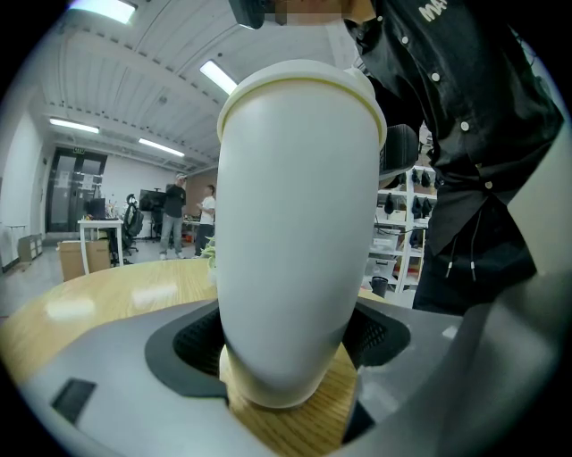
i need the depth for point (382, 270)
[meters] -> 1.94 m.
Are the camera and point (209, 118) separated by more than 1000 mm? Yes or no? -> Yes.
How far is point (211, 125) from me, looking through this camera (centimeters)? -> 230 cm.
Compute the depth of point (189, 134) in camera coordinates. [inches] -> 98 in.
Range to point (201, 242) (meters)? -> 2.55 m.
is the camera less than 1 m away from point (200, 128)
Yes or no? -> No.
